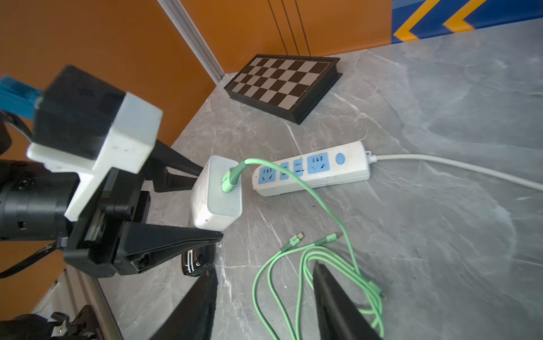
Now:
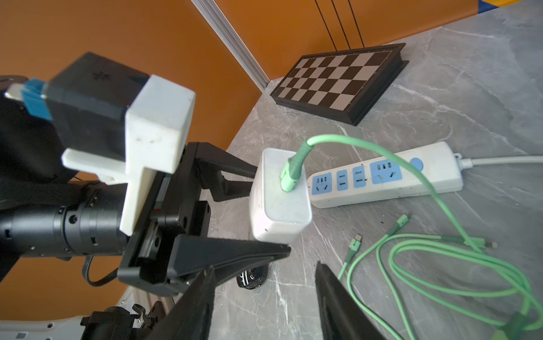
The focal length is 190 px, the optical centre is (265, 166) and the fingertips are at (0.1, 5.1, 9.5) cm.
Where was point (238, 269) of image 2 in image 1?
[179, 250]
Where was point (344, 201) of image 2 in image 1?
[285, 189]
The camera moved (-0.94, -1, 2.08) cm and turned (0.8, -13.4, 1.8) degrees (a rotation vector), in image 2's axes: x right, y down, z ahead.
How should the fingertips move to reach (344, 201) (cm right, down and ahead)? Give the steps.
Match in image 1: (285, 189)
Lens distortion: small
Without the rotation = (285, 189) rotated by (-0.8, 13.4, -1.8) degrees = (333, 192)
Parallax in x = 333 - 344 = -11 px
Pixels from centre = 333 - 265 = 68 px
Depth = (focal length * move right - pixels from centre * move ahead) / parallax = (190 * (-0.94) - 68 * 2.08) / (-11) = (-178.6 - 141.44) / (-11) = -320.04 / (-11) = 29.1 cm
Right of the camera ≈ 12.0 cm
Down from the camera ≈ 5.0 cm
Offset = (right, down, depth) - fingertips = (12.0, 5.0, 29.1) - (0.1, 5.1, 9.5) = (11.9, -0.1, 19.6) cm
Between the fingers? no
